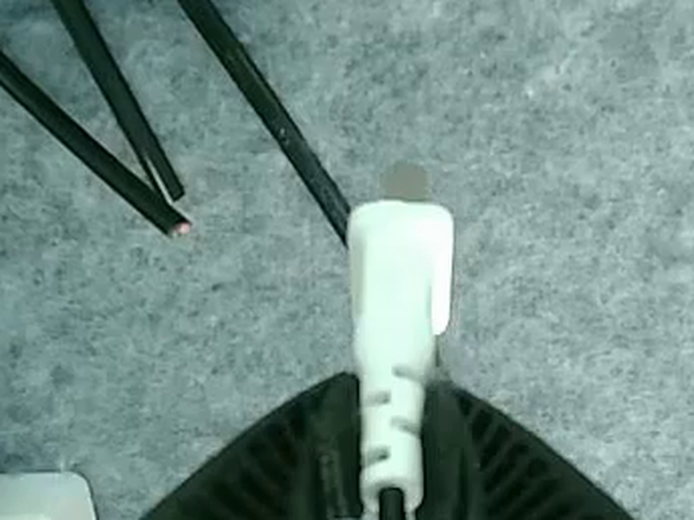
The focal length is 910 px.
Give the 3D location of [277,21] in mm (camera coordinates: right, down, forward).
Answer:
(-14, -47, 181)

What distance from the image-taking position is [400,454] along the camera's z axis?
119 mm

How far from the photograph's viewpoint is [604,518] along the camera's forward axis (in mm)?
97

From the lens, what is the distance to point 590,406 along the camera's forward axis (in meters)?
0.21

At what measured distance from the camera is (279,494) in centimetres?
10.6

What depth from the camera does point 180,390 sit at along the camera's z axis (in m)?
0.22

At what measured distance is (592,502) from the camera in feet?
0.33

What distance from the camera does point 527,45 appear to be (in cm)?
17.6

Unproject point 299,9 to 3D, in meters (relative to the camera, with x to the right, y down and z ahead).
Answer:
(-0.009, -0.049, 0.180)

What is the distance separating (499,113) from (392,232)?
0.06m

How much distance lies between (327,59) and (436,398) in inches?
3.32

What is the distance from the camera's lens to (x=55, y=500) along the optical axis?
0.719ft

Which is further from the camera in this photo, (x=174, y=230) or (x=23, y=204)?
(x=23, y=204)

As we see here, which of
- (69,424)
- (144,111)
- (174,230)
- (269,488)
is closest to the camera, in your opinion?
(269,488)

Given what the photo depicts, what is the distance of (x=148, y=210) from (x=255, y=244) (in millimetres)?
34

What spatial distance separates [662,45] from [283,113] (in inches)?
3.03

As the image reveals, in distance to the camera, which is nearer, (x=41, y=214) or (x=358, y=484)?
(x=358, y=484)

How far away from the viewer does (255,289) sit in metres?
0.20

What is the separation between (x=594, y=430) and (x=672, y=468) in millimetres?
22

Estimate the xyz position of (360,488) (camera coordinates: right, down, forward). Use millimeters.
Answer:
(2, 29, 118)

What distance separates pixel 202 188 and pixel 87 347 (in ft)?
0.16

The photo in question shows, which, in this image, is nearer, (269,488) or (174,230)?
(269,488)

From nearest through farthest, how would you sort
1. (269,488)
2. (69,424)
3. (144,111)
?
(269,488), (144,111), (69,424)
